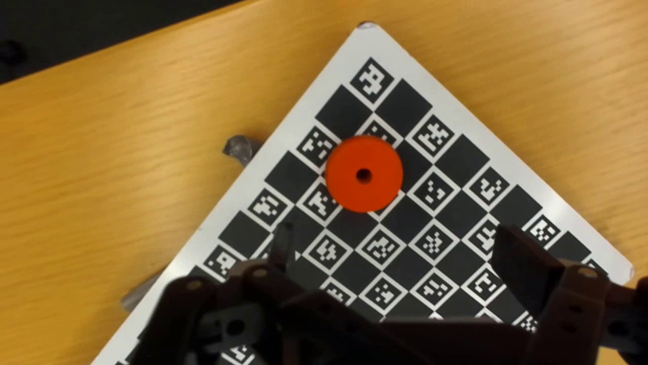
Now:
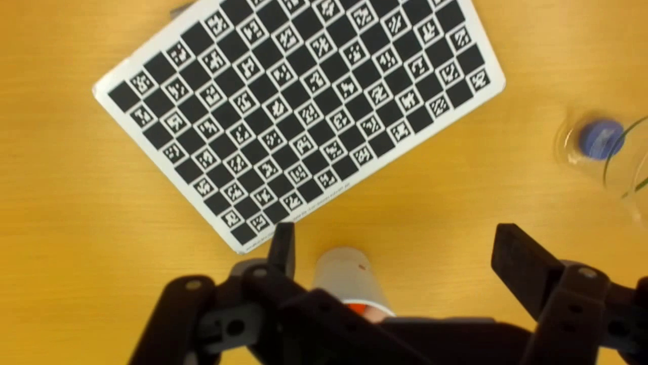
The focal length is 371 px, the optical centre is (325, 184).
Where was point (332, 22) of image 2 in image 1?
[338, 263]
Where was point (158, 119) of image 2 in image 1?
out of view
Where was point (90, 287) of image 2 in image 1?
out of view
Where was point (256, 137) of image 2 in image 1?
out of view
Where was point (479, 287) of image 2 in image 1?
out of view
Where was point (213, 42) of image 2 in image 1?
hidden
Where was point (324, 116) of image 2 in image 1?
out of view
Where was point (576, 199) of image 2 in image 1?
out of view
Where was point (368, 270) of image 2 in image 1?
out of view
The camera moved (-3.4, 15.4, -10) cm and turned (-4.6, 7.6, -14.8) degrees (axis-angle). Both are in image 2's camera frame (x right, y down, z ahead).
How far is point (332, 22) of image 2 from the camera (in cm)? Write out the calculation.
In image 1: (338, 263)
Lens distortion: small
Without the rotation = (338, 263) rotated by (4.6, -7.6, 14.8) degrees = (273, 227)
Parallax in y = 227 - 22 = 205 px
Pixels from centre = 227 - 184 = 43 px
Depth = (focal length · move down - pixels from centre · move ahead) / parallax = (371 · 15.4 - 43 · (-10)) / 205 = (5713.4 - (-430)) / 205 = 6143.4 / 205 = 30.0 cm
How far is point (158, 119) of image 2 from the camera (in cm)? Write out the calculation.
In image 1: out of view, so can't triangulate
Estimated depth ≈ 32.2 cm
